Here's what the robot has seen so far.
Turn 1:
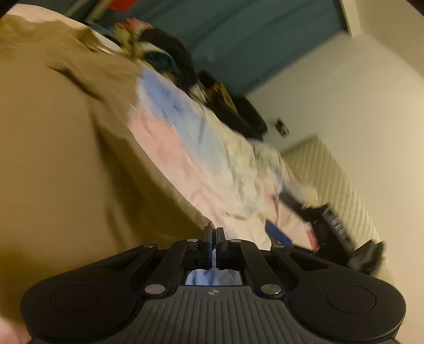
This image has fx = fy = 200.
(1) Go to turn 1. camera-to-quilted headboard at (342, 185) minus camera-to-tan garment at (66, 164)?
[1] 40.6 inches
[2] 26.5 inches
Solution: [1] 40.6 inches
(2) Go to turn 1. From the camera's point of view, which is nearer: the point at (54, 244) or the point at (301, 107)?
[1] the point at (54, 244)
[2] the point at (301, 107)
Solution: [1] the point at (54, 244)
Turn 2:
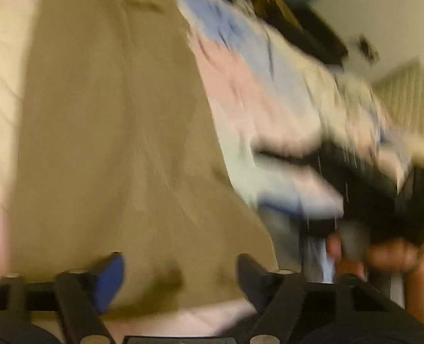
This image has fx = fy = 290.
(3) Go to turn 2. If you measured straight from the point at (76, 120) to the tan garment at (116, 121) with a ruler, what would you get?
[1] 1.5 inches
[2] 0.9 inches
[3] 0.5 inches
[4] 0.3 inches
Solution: [1] 1.5 inches
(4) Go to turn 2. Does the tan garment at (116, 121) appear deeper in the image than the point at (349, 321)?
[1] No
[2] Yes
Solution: [2] Yes
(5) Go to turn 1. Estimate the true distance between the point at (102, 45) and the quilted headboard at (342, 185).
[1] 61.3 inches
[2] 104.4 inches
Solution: [1] 61.3 inches
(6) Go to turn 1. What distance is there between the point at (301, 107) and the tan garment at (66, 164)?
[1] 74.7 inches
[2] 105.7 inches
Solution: [1] 74.7 inches
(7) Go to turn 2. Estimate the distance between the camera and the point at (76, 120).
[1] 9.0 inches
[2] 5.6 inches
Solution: [1] 9.0 inches
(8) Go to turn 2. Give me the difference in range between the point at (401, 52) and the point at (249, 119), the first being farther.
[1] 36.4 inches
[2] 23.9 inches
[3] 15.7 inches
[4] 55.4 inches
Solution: [1] 36.4 inches
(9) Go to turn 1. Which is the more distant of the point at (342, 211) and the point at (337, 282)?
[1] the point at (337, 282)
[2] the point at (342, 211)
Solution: [2] the point at (342, 211)
